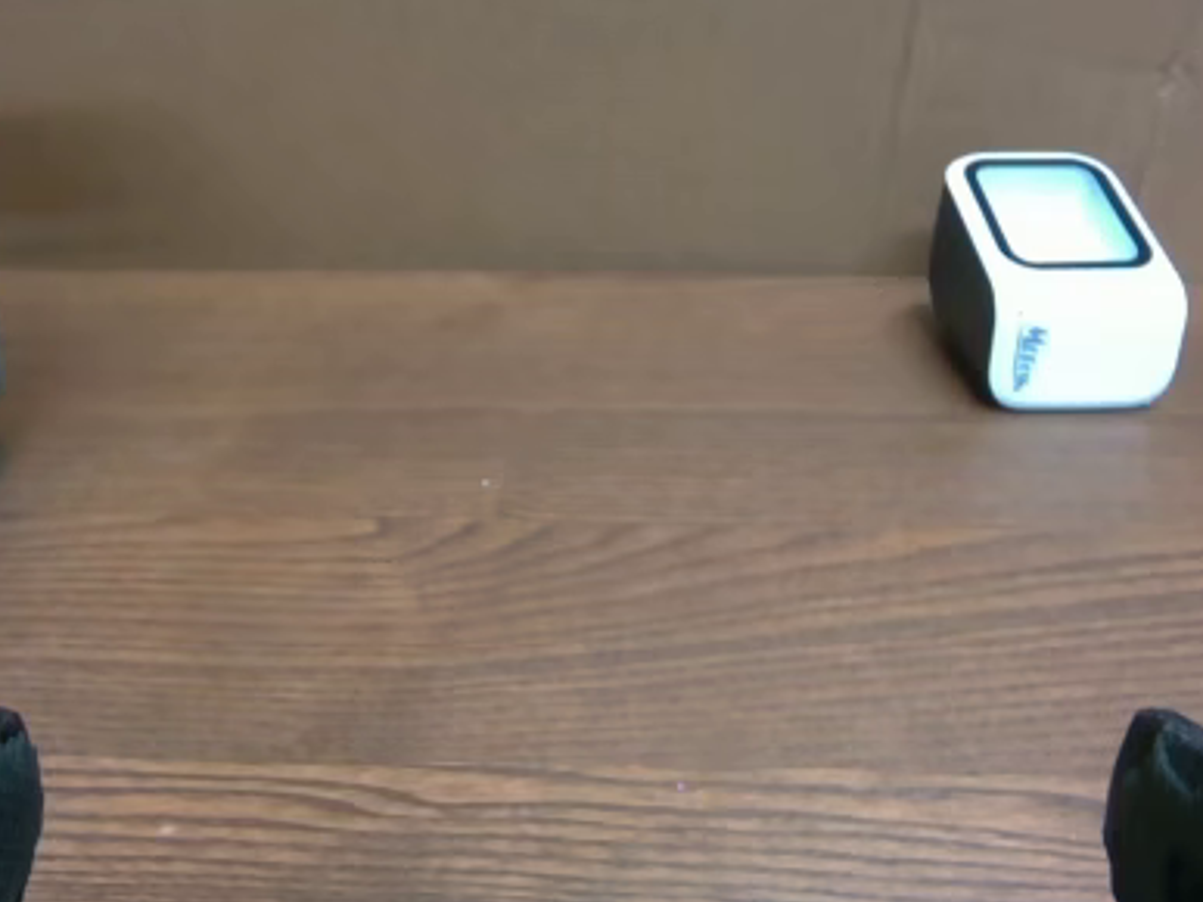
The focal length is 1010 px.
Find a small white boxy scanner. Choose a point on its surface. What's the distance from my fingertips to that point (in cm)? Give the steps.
Where the fingertips would meet: at (547, 768), depth ≈ 9.5 cm
Small white boxy scanner: at (1061, 300), depth ≈ 45.1 cm
Ahead = object depth − fingertip depth = 45.1 − 9.5 = 35.6 cm
Right of the fingertips ≈ 22.7 cm
Down from the fingertips ≈ -8.4 cm
Straight-line distance = √(ahead² + right² + down²) = √(35.6² + 22.7² + (-8.4)²) = 43.0 cm
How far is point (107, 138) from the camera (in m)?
0.609
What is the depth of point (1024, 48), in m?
0.550
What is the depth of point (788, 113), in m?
0.576
